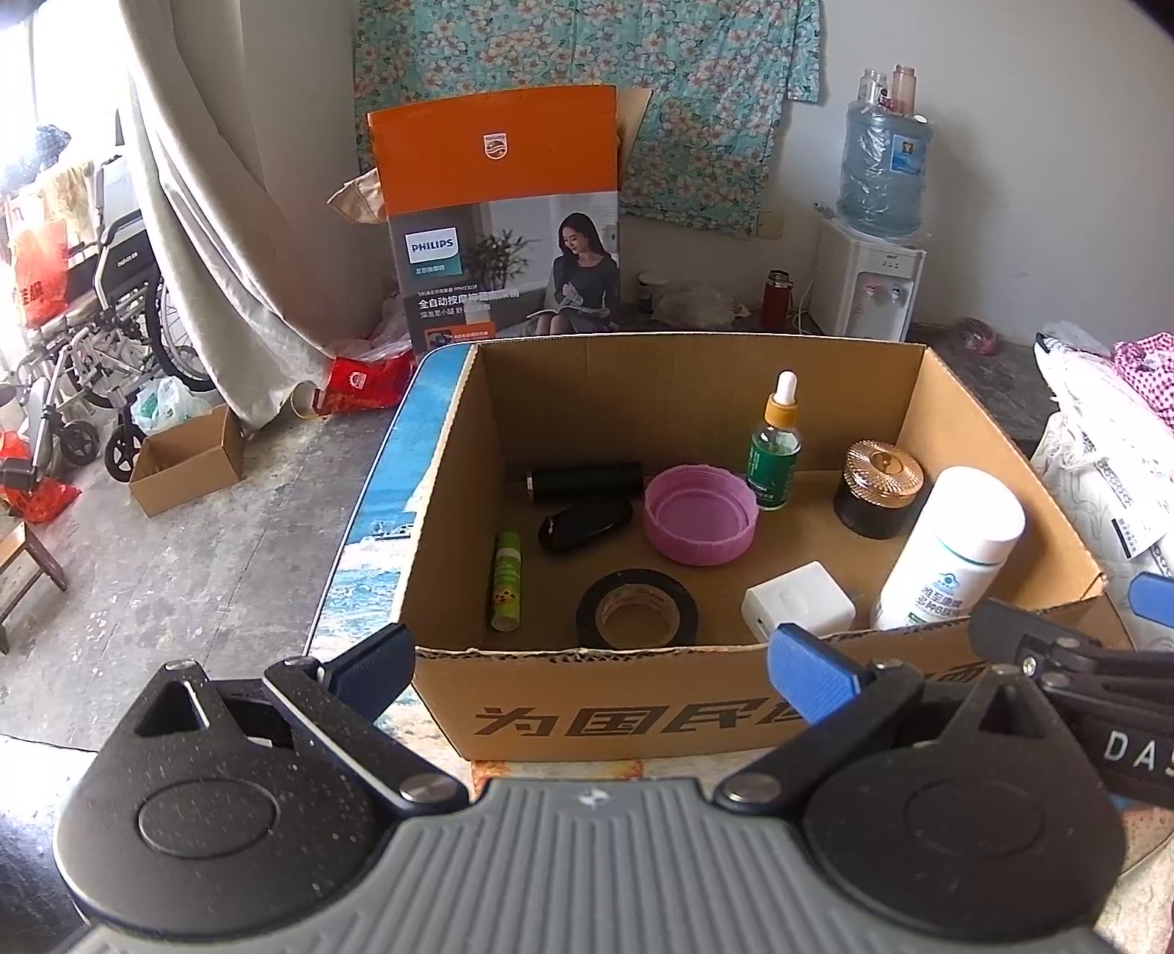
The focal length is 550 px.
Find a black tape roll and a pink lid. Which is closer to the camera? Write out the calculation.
Black tape roll: at (637, 611), depth ≈ 30.8 cm
Pink lid: at (701, 514), depth ≈ 36.0 cm
Depths: 30.8 < 36.0
Answer: black tape roll
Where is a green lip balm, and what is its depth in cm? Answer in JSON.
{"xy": [507, 580], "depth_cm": 31.7}
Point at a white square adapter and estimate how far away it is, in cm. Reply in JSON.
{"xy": [798, 606], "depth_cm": 27.7}
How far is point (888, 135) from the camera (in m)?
1.085
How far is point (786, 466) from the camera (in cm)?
34.3
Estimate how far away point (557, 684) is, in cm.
18.4
